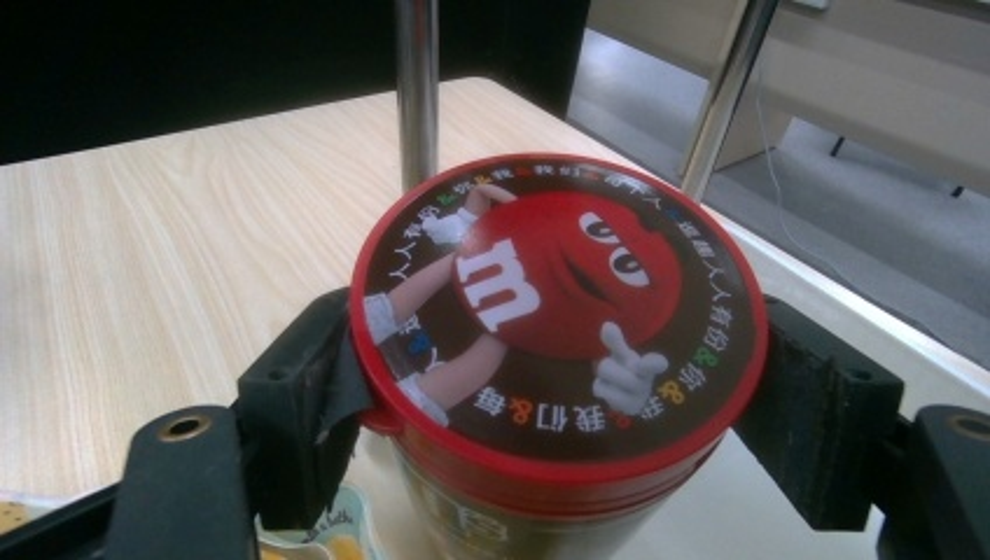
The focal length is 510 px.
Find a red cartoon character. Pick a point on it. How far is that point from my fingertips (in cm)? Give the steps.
Where the fingertips would meet: at (534, 309), depth ≈ 11.2 cm
Red cartoon character: at (561, 290), depth ≈ 8.1 cm
Forward = object depth − fingertip depth = 8.1 − 11.2 = -3.1 cm
Right of the fingertips ≈ 0.2 cm
Down from the fingertips ≈ -0.5 cm
Straight-line distance = √(forward² + right² + down²) = √((-3.1)² + 0.2² + (-0.5)²) = 3.1 cm
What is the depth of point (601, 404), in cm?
6.9
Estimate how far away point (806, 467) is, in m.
0.074
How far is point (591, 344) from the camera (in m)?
0.075
